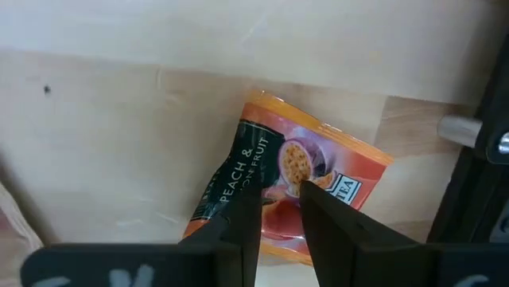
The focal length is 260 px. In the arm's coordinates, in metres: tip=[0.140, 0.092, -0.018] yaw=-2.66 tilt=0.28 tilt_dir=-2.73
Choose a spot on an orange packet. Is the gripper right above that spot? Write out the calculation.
Orange packet: pixel (290, 150)
Going straight down, the gripper lands at: (280, 189)
Offset right in the image ~ 0.002 m
Offset up in the image ~ 0.019 m
Image right, in the arm's axes = (cos(yaw), sin(yaw)) = (cos(-2.66), sin(-2.66)) = (-0.886, -0.463)
Image up, in the arm's axes = (-sin(yaw), cos(yaw)) = (0.463, -0.886)
Move = offset right * image right + offset up * image up = 0.002 * (-0.886, -0.463) + 0.019 * (0.463, -0.886) = (0.007, -0.018) m
Target = tip + move = (0.140, 0.092) + (0.007, -0.018) = (0.147, 0.074) m
Length of the move = sqrt(0.007**2 + (-0.018)**2) = 0.019 m
Lined up (within 0.02 m)? 0.019 < 0.02, so yes
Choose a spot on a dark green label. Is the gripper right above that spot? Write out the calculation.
Dark green label: pixel (248, 168)
Going straight down, the gripper lands at: (280, 189)
Offset right in the image ~ -0.014 m
Offset up in the image ~ 0.013 m
Image right, in the arm's axes = (cos(yaw), sin(yaw)) = (cos(-2.66), sin(-2.66)) = (-0.886, -0.463)
Image up, in the arm's axes = (-sin(yaw), cos(yaw)) = (0.463, -0.886)
Move = offset right * image right + offset up * image up = -0.014 * (-0.886, -0.463) + 0.013 * (0.463, -0.886) = (0.018, -0.005) m
Target = tip + move = (0.140, 0.092) + (0.018, -0.005) = (0.158, 0.087) m
Length of the move = sqrt(0.018**2 + (-0.005)**2) = 0.019 m
Lined up (within 0.02 m)? 0.019 < 0.02, so yes
